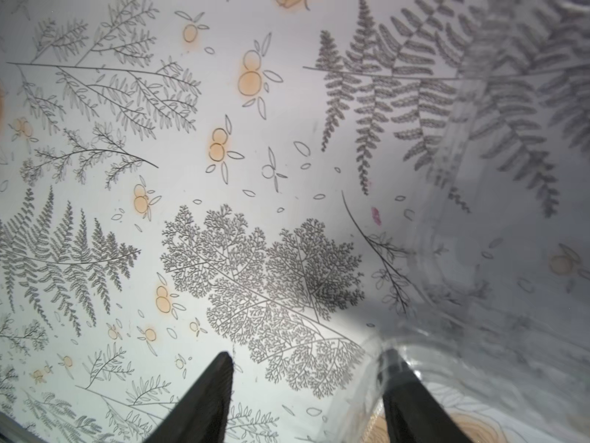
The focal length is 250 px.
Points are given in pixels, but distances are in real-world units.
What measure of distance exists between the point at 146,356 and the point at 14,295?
132mm

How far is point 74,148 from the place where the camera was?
16.7cm

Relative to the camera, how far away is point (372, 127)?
11.1cm

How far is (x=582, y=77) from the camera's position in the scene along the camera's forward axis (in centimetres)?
8.7

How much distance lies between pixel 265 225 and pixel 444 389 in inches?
4.46

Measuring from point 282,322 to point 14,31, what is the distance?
0.810 feet

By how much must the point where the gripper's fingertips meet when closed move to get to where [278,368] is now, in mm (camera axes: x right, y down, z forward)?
(-13, 26, 44)

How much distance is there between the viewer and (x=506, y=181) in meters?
0.10

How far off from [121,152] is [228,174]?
0.07 m

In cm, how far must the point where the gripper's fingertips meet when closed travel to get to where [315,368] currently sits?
4.4

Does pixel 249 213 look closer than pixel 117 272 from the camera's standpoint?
Yes

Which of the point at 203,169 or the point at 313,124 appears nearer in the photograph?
the point at 313,124

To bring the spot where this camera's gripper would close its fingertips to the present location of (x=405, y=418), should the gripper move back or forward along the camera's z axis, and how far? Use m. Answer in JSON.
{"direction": "back", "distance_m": 0.032}

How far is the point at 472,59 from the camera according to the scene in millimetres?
97

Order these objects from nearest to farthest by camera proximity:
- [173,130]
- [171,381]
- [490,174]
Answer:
[490,174], [173,130], [171,381]

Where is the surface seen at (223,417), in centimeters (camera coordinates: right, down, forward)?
(-2.5, 6.3, 8.6)

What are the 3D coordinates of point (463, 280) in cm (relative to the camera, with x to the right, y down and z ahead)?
(7.4, 2.4, 10.6)

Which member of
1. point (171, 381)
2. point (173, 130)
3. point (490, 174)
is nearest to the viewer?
point (490, 174)

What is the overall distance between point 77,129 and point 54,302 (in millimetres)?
121

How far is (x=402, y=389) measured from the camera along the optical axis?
67mm

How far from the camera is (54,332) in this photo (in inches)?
7.65

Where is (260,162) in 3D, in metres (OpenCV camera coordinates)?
(-0.017, -0.028, 0.129)

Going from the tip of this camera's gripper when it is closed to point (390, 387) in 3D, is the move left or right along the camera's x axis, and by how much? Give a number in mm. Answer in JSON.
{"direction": "right", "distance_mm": 24}

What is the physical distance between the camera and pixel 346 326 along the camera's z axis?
0.409 feet

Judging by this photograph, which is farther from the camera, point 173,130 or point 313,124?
point 173,130

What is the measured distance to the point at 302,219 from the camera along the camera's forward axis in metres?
0.12

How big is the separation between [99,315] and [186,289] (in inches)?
3.12
